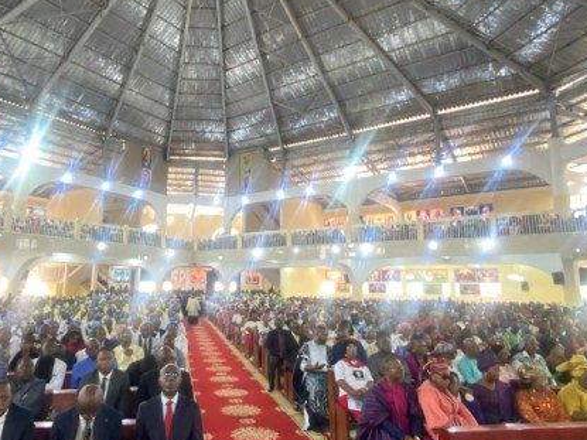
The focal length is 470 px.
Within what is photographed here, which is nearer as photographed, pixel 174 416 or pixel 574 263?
pixel 174 416

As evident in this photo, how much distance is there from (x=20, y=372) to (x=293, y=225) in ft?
71.2

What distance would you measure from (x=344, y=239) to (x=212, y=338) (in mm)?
6905

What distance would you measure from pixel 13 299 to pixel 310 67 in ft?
46.2

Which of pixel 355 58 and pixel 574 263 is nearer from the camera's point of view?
pixel 574 263

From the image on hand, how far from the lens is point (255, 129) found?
23.5 meters

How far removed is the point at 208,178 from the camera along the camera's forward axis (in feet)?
84.8

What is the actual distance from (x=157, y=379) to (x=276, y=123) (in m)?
18.4

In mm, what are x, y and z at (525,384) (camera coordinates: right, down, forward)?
(2219, 1592, 4881)

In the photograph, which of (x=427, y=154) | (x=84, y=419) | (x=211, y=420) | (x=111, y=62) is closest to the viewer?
(x=84, y=419)

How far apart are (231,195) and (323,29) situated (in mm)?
9605

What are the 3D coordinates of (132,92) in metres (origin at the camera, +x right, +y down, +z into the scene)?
(-7.27, -5.71, 20.40)

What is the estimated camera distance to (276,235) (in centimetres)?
2114

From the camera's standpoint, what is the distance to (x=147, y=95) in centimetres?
2092

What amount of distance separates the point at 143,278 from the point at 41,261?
35.7 ft

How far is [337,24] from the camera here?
1764cm

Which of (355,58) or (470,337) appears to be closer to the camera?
(470,337)

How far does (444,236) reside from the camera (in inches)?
662

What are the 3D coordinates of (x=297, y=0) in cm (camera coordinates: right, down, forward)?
(8, -803, 1732)

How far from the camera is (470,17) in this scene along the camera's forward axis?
15.6m

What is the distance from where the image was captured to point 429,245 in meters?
17.1

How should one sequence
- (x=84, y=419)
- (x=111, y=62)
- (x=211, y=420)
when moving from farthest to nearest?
(x=111, y=62), (x=211, y=420), (x=84, y=419)

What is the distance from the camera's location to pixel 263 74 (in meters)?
20.0
